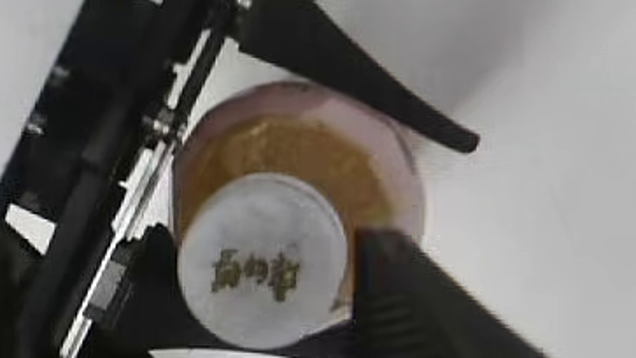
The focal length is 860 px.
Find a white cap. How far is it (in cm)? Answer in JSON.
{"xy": [263, 248], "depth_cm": 15.3}
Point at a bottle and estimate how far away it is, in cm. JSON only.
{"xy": [275, 283], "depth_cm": 15.2}
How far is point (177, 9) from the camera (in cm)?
21.2
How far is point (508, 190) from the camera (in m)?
0.352
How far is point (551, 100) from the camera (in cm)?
34.7
